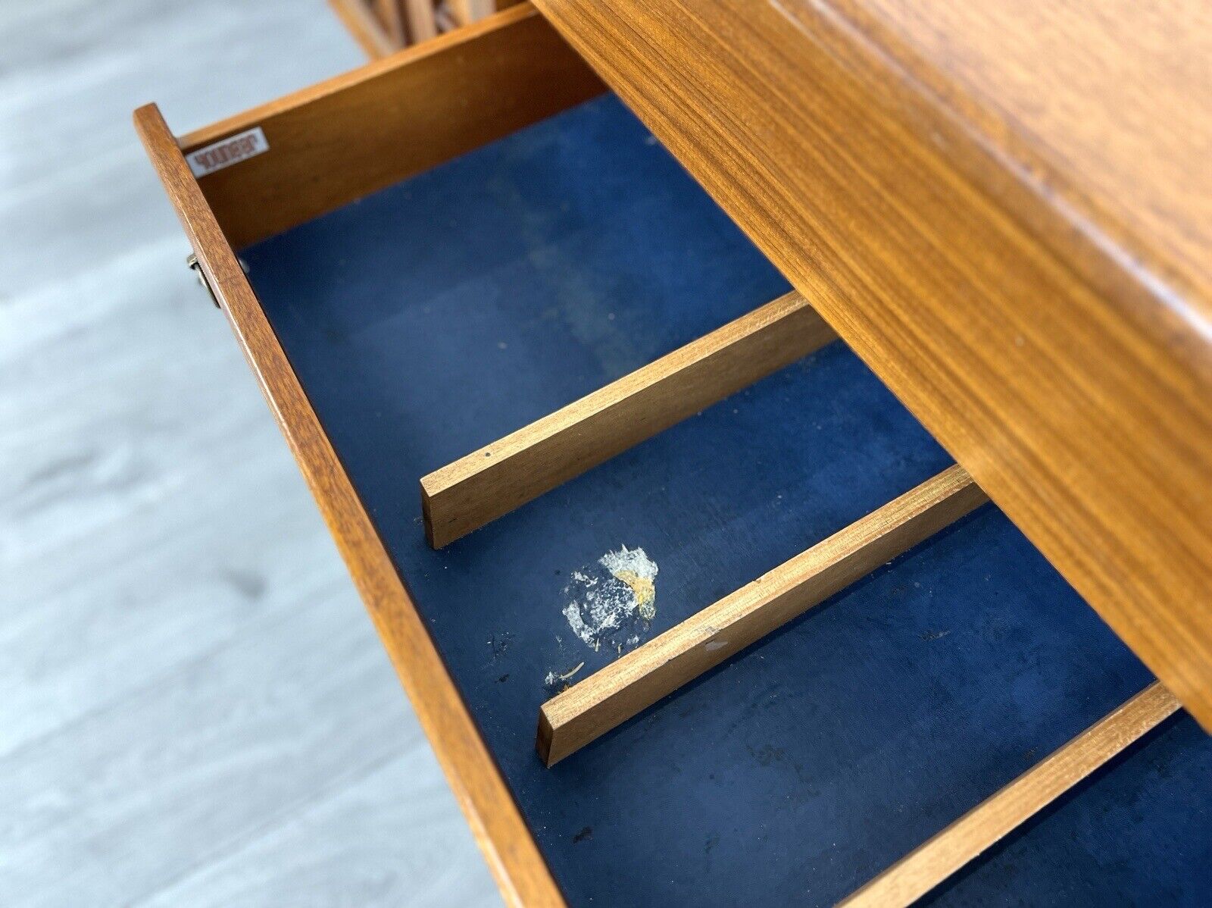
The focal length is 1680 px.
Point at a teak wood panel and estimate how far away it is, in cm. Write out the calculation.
Position in the image: (748, 615)
Edge pixels: (537, 742), (973, 483)
Span in the image = sqrt((973 - 537)^2 + (742 - 483)^2) = 507 px
Actual span: about 24.0 cm
Distance = focal length * actual span / span in the image = 1680 * 24.0 / 507 = 79.5 cm
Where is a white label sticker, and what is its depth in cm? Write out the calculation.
Position in the image: (227, 151)
Edge pixels: (189, 166), (264, 137)
Span in the image = sqrt((264 - 189)^2 + (166 - 137)^2) = 80 px
Actual span: about 4.5 cm
Distance = focal length * actual span / span in the image = 1680 * 4.5 / 80 = 94.5 cm
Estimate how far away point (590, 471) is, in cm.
88.7
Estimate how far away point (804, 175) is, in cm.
72.5
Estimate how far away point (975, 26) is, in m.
0.668
